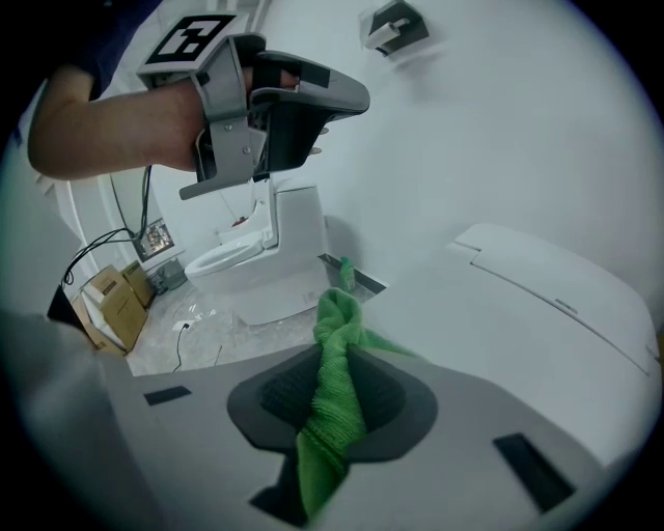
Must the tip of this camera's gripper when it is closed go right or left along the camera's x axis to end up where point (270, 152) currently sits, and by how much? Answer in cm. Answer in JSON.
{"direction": "left", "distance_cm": 6.0}

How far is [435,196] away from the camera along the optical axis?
1.367ft

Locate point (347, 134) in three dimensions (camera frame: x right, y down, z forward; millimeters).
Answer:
(50, -589, 584)

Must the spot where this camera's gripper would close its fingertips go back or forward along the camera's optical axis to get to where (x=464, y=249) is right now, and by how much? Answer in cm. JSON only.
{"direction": "forward", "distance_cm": 9.7}

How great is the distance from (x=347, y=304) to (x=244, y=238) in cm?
86.1

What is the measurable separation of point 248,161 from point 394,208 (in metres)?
0.57

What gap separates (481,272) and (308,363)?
0.722 feet

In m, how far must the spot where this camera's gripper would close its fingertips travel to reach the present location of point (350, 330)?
0.02

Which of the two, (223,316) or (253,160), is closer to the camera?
(253,160)

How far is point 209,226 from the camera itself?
1863 mm

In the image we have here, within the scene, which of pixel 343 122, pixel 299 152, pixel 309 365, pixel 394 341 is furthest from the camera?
pixel 343 122

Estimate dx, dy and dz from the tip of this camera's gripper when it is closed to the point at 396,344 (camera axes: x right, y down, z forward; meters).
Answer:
(0.059, 0.015, 0.013)

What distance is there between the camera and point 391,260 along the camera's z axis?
69.6 centimetres

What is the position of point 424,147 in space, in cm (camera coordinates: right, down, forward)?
(26.7, -35.3, 36.9)

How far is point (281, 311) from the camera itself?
830 mm

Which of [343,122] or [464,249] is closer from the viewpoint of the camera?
[464,249]

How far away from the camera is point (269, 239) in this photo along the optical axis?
659 mm

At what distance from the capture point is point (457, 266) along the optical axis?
17.9cm

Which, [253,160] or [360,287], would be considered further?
[360,287]

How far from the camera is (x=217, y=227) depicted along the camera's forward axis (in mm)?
1919

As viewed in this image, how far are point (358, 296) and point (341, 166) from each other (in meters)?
0.72

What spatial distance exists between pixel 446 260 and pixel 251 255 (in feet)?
2.25

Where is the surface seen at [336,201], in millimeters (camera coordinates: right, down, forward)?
(4, -368, 872)

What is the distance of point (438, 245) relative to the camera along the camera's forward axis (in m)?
0.47

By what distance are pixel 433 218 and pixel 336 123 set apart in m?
0.62

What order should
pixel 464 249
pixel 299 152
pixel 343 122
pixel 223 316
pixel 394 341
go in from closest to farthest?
pixel 394 341, pixel 299 152, pixel 464 249, pixel 343 122, pixel 223 316

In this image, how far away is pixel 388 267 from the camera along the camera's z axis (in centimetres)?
72.8
